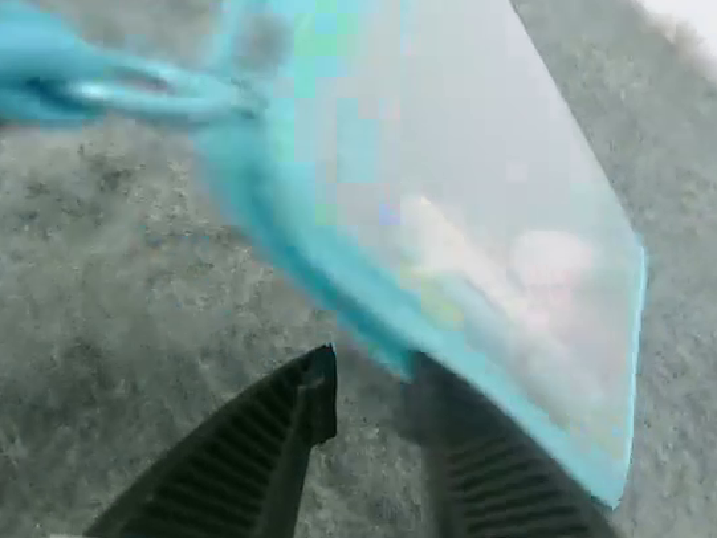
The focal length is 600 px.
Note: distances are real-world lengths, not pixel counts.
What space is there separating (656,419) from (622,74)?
0.709ft

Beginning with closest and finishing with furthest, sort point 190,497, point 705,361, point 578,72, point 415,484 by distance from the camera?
point 190,497
point 415,484
point 705,361
point 578,72

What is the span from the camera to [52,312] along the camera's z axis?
20.6cm

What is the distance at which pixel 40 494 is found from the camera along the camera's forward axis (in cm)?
18.2

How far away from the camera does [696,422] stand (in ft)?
0.843

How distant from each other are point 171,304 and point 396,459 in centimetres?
9.8

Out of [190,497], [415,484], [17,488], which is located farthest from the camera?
[415,484]

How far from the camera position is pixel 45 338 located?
0.663 ft

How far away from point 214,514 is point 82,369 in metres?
0.134

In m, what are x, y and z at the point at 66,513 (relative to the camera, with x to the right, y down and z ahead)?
(-0.086, 0.072, 0.181)

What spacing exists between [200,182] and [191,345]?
68 mm

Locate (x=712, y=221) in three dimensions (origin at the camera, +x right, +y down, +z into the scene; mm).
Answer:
(196, -26, 322)

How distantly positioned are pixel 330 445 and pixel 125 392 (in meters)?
0.070

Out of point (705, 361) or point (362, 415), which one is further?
point (705, 361)

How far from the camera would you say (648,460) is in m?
0.242

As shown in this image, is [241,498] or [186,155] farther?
[186,155]

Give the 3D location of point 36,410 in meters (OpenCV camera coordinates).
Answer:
(-0.100, 0.044, 0.192)

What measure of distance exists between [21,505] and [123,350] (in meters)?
0.053

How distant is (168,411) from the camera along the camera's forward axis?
0.201m

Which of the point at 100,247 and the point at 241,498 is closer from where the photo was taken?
the point at 241,498

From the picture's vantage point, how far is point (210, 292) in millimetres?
223

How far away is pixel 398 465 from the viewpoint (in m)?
0.213

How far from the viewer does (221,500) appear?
0.088 m
